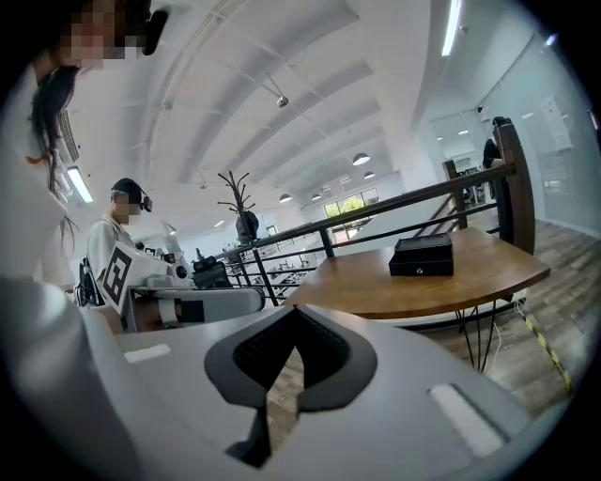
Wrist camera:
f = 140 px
**Question:** What's the depth of the spot at 178,150 in this frame?
(A) 2.55 m
(B) 1.76 m
**Answer:** A

**Question:** Find the depth of the spot at 309,216.
(A) 6.59 m
(B) 12.21 m
(C) 3.56 m
**Answer:** A

**Question:** How much is the distance from the spot at 314,127 to the spot at 178,150?
(A) 5.73 m
(B) 3.63 m
**Answer:** B

**Question:** For my depth test, please say which of the spot at 201,118 and the spot at 243,147 is the farther object.
(A) the spot at 243,147
(B) the spot at 201,118
**Answer:** A

**Question:** Which one's nearer, the spot at 197,195 or the spot at 261,134?
(A) the spot at 197,195
(B) the spot at 261,134
**Answer:** B

**Question:** does the camera sit more than 6 m from the spot at 314,127
(A) No
(B) Yes
**Answer:** A

